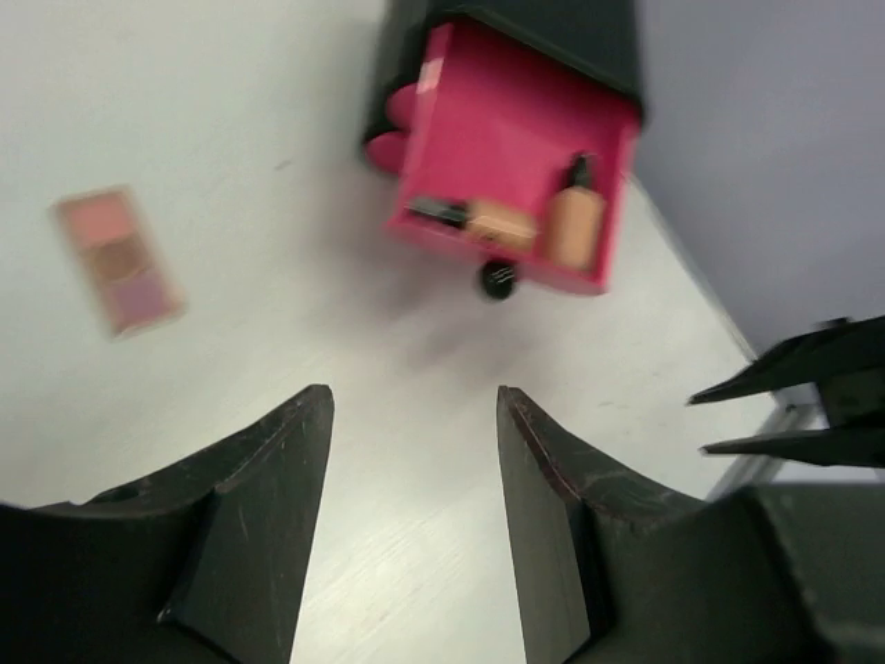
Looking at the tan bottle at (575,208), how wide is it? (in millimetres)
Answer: About 37 mm.
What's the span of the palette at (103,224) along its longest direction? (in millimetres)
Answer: About 101 mm.
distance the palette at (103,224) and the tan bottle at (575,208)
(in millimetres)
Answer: About 332 mm.
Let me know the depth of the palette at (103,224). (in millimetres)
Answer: About 373 mm.
